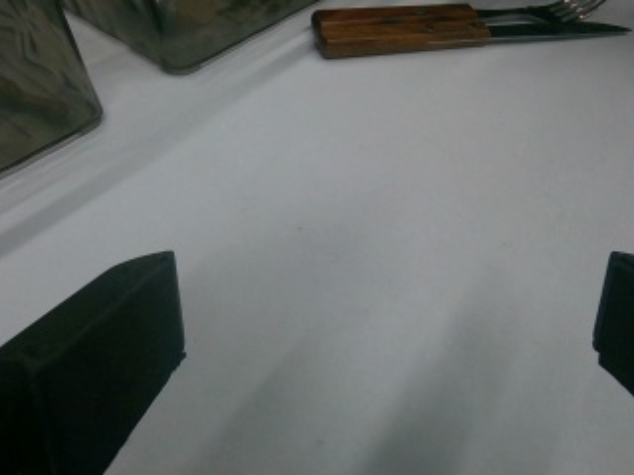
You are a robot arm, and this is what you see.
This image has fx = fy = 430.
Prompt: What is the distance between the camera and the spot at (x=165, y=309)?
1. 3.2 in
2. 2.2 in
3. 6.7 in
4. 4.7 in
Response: 1

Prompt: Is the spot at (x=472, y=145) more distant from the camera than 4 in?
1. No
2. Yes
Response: 2

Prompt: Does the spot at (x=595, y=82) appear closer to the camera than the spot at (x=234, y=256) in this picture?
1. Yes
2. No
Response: 2

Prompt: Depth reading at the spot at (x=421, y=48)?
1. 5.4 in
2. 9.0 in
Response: 2

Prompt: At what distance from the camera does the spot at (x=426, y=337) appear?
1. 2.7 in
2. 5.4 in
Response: 2

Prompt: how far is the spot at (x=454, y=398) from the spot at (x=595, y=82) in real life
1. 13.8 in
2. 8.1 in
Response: 2

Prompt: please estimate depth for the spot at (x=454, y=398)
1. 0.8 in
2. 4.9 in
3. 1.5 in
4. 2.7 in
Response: 2

